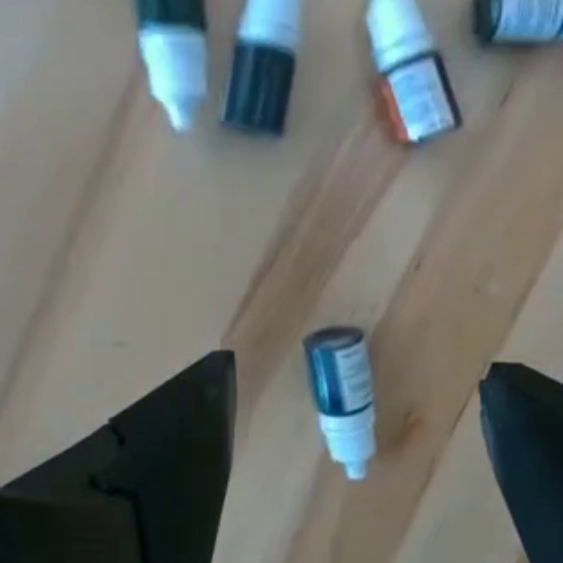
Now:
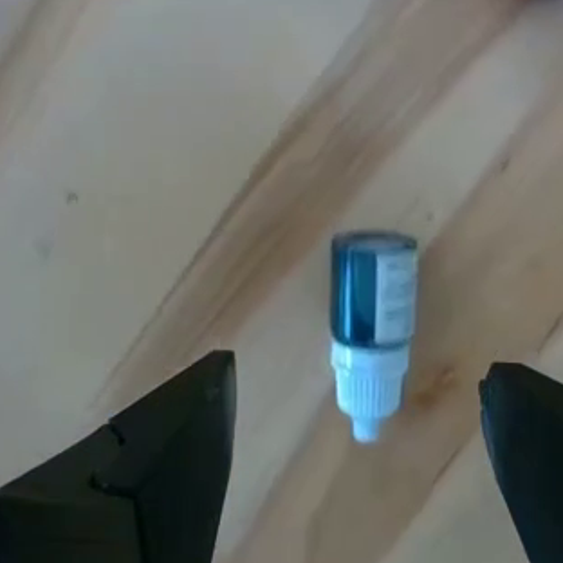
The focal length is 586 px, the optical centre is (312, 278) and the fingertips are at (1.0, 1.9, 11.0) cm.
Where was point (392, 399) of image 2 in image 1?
[369, 446]
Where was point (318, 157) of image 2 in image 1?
[286, 282]
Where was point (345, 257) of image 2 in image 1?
[313, 354]
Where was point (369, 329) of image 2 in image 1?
[340, 402]
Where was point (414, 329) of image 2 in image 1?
[373, 393]
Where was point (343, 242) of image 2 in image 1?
[310, 344]
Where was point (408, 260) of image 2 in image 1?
[358, 348]
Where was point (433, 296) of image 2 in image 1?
[386, 364]
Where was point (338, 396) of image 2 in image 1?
[330, 450]
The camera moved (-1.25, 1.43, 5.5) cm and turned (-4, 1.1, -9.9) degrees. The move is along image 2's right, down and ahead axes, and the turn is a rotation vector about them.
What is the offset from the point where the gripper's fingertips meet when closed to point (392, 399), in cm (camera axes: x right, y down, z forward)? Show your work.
Match in image 1: (369, 446)
Lens distortion: small
With the camera's turn undone = (369, 446) rotated by (4, -1.1, 9.9) degrees = (331, 409)
Disparity in x = 331 − 392 = -61 px
Pixels from centre = 331 − 312 = 19 px
Depth = (focal length × move right − pixels from centre × move ahead) / disparity = (586 × (-1.25) − 19 × 5.5) / (-61) = (-732.5 − 104.5) / (-61) = -837 / (-61) = 13.7 cm
Right of the camera = (x − centre x) × depth / focal length = (392 − 312) × 13.7 / 586 = 1.9 cm
Down from the camera = (y − centre y) × depth / focal length = (399 − 278) × 13.7 / 586 = 2.8 cm
From the fingertips = (right, down, depth) − fingertips = (1.9, 2.8, 13.7) − (1.0, 1.9, 11.0) = (0.9, 0.9, 2.7) cm
Between the fingers? no
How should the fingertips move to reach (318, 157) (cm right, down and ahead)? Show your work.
Match in image 1: (286, 282)
Lens distortion: small
With the camera's turn undone = (286, 282) rotated by (4, -1.1, 9.9) degrees = (278, 236)
Disparity in y = 236 − 157 = 79 px
Pixels from centre = 236 − 278 = -42 px
Depth = (focal length × move down − pixels from centre × move ahead) / disparity = (586 × 1.43 − (-42) × 5.5) / 79 = (837.98 − (-231)) / 79 = 1068.98 / 79 = 13.5 cm
Right of the camera = (x − centre x) × depth / focal length = (318 − 312) × 13.5 / 586 = 0.1 cm
Down from the camera = (y − centre y) × depth / focal length = (157 − 278) × 13.5 / 586 = -2.8 cm
From the fingertips = (right, down, depth) − fingertips = (0.1, -2.8, 13.5) − (1.0, 1.9, 11.0) = (-0.9, -4.7, 2.5) cm
Between the fingers? no
